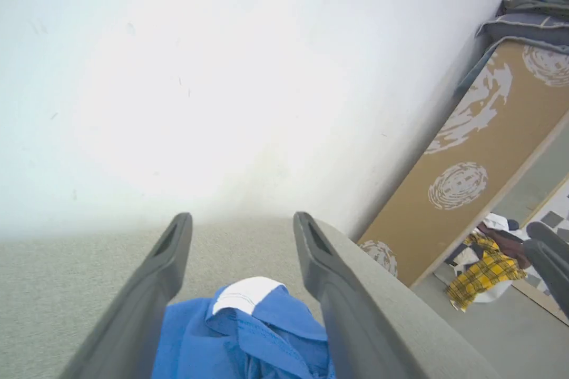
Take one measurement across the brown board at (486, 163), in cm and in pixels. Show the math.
Real span ≈ 26.9 cm
Edge pixels: (442, 126), (512, 185)
Apparent span = sqrt((512 - 442)^2 + (185 - 126)^2) = 92 px
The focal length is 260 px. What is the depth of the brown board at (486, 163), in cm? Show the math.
Distance = focal length * real span / apparent span = 260 * 26.9 / 92 = 76.0 cm
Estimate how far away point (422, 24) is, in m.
0.633
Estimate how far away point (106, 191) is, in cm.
43.4
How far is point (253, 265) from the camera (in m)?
0.402
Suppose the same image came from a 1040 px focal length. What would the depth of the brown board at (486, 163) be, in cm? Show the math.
Distance = focal length * real span / apparent span = 1040 * 26.9 / 92 = 304.1 cm
